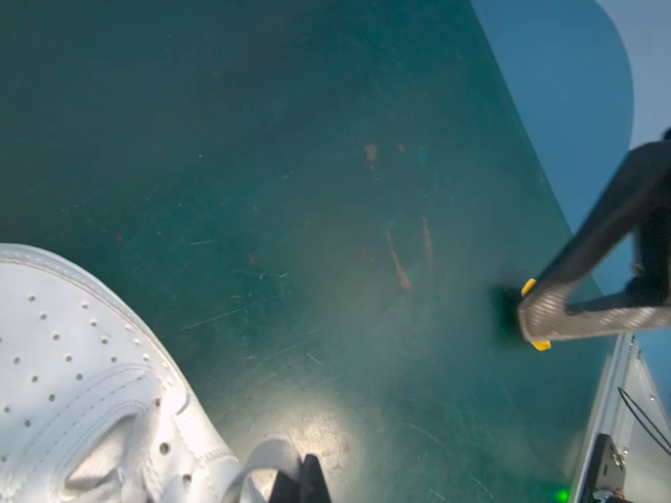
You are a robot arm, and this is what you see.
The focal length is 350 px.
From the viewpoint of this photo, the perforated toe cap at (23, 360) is 12.1 centimeters away.
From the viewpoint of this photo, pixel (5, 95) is 15.6 centimeters away.
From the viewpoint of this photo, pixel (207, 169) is 21.3 centimeters away.
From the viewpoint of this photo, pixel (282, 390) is 22.0 centimeters away.
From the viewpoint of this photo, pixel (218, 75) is 22.9 centimeters away.
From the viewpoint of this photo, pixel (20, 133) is 15.7 centimeters away.
